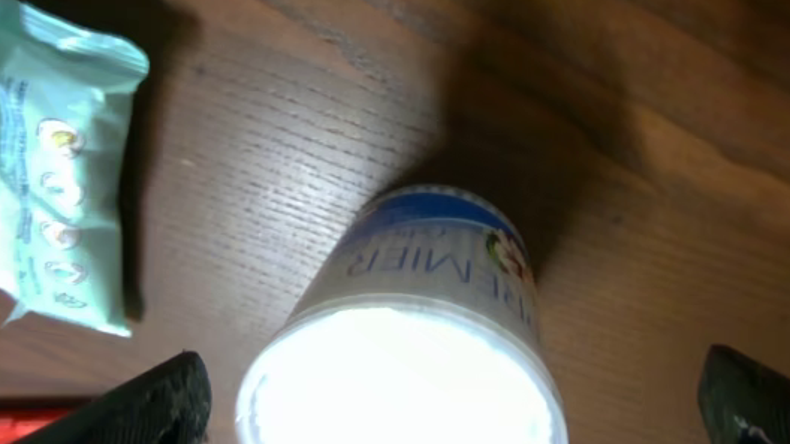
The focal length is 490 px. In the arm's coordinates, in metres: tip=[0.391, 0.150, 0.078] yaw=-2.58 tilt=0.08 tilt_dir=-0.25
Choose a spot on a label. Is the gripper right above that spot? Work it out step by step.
Label: pixel (431, 245)
Spot straight below the gripper: (448, 356)
Gap right in the image ≈ -0.006 m
Gap up in the image ≈ 0.012 m
Image right, in the arm's axes = (cos(yaw), sin(yaw)) = (cos(-2.58), sin(-2.58)) = (-0.846, -0.533)
Image up, in the arm's axes = (-sin(yaw), cos(yaw)) = (0.533, -0.846)
Move = gap right × image right + gap up × image up = -0.006 × (-0.846, -0.533) + 0.012 × (0.533, -0.846) = (0.011, -0.007) m
New position = tip + move = (0.391, 0.150) + (0.011, -0.007) = (0.402, 0.143) m
Distance to move = √(0.011² + (-0.007)²) = 0.013 m
Lined up (within 0.02 m)? 0.013 < 0.02, so yes
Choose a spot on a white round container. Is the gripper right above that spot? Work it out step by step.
White round container: pixel (425, 277)
Spot straight below the gripper: (448, 356)
Gap right in the image ≈ -0.006 m
Gap up in the image ≈ 0.011 m
Image right, in the arm's axes = (cos(yaw), sin(yaw)) = (cos(-2.58), sin(-2.58)) = (-0.846, -0.533)
Image up, in the arm's axes = (-sin(yaw), cos(yaw)) = (0.533, -0.846)
Move = gap right × image right + gap up × image up = -0.006 × (-0.846, -0.533) + 0.011 × (0.533, -0.846) = (0.011, -0.006) m
New position = tip + move = (0.391, 0.150) + (0.011, -0.006) = (0.402, 0.144) m
Distance to move = √(0.011² + (-0.006)²) = 0.013 m
Lined up (within 0.02 m)? 0.013 < 0.02, so yes
